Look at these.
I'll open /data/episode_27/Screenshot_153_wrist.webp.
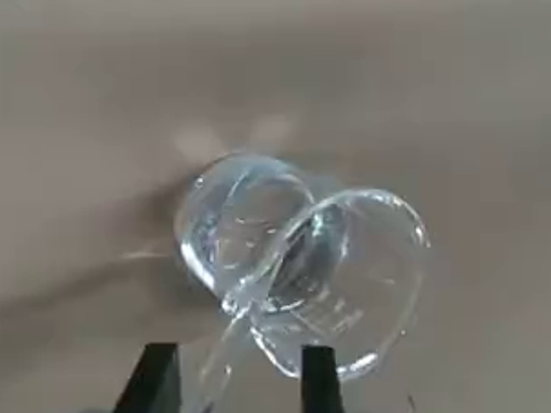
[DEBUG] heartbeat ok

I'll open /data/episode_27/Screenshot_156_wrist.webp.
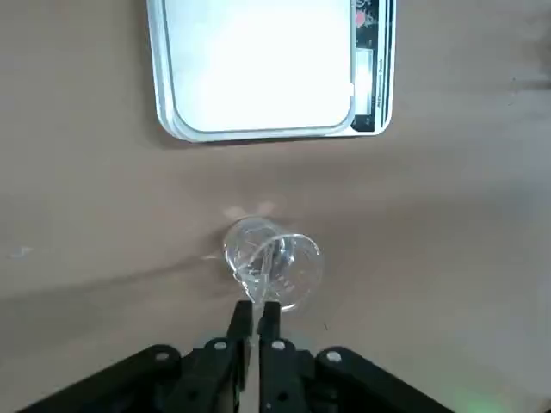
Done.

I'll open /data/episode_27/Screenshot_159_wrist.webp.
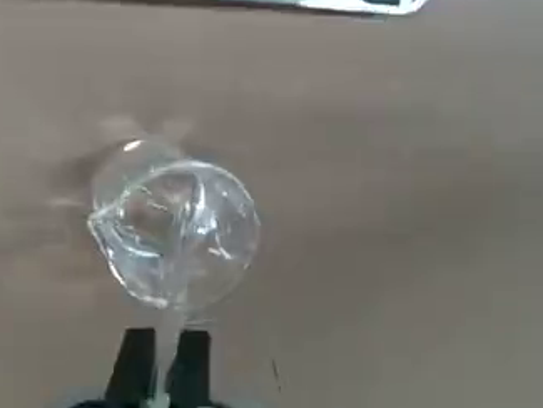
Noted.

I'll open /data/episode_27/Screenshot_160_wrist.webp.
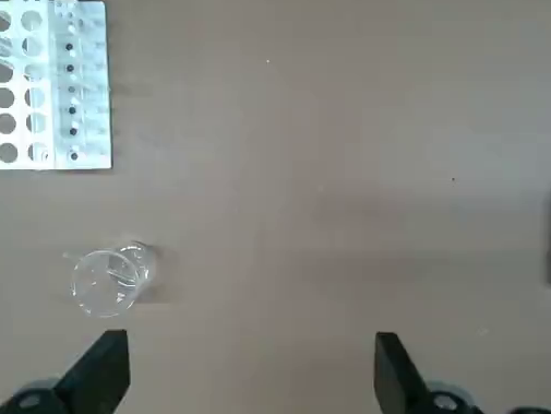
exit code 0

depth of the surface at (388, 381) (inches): 4.6
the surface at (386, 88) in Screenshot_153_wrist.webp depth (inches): 11.0
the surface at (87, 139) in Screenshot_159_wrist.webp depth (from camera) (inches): 11.5
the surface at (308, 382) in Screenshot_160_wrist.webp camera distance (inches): 23.7
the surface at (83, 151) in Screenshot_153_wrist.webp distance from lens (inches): 9.1
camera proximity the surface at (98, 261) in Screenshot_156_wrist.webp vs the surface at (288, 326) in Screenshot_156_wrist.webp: surface at (98, 261) in Screenshot_156_wrist.webp
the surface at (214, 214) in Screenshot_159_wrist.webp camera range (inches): 10.7
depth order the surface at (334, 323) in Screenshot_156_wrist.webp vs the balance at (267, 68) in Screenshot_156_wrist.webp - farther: surface at (334, 323) in Screenshot_156_wrist.webp
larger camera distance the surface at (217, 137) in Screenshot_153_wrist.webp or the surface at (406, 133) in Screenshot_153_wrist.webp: surface at (406, 133) in Screenshot_153_wrist.webp
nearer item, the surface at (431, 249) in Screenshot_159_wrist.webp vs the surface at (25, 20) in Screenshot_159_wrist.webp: surface at (25, 20) in Screenshot_159_wrist.webp
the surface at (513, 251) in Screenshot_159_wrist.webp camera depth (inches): 15.9
